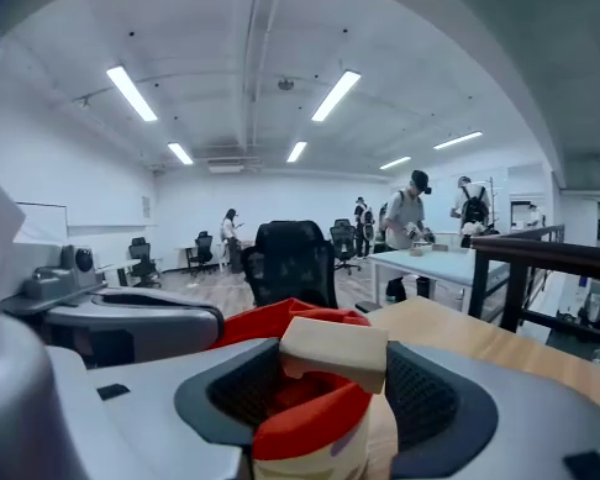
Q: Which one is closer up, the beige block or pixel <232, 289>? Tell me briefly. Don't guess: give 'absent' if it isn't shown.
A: The beige block, it seems.
